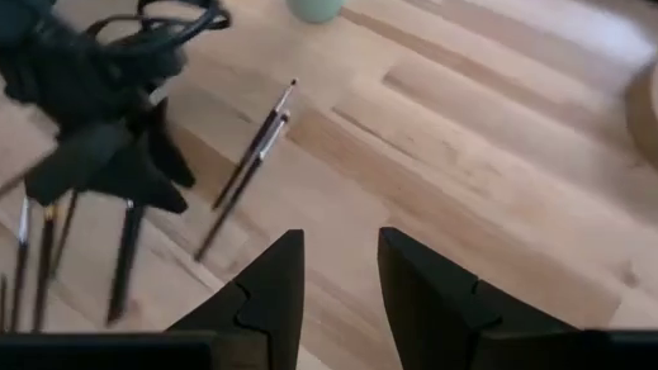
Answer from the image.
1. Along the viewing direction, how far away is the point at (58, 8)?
44.7 cm
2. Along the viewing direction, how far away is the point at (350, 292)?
32.8 cm
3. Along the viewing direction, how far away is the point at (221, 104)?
38.8 cm
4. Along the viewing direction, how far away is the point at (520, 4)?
38.2 cm
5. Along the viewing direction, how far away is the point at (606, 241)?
31.9 cm
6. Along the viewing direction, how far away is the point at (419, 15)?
39.1 cm
